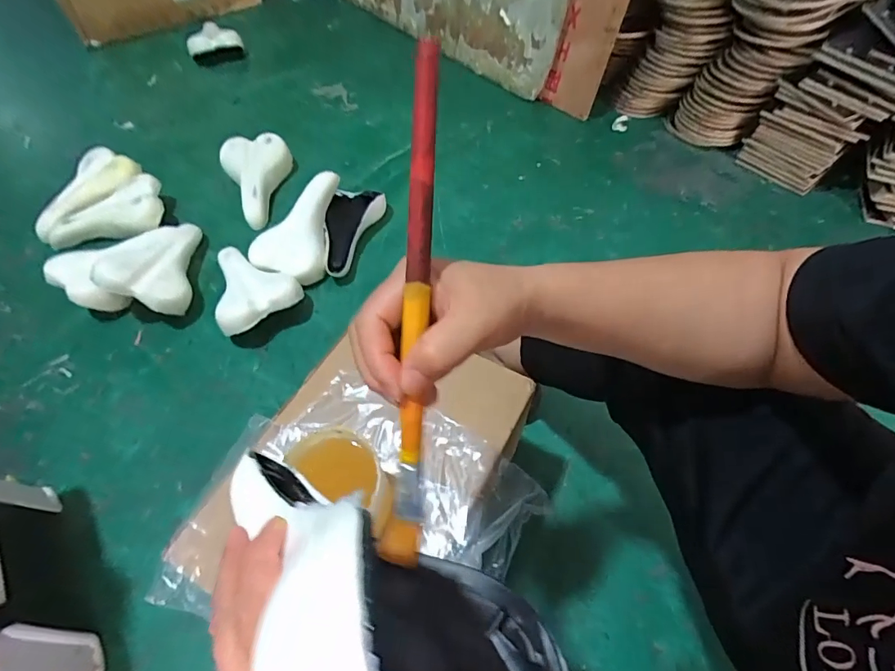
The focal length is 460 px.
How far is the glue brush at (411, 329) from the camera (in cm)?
24.7
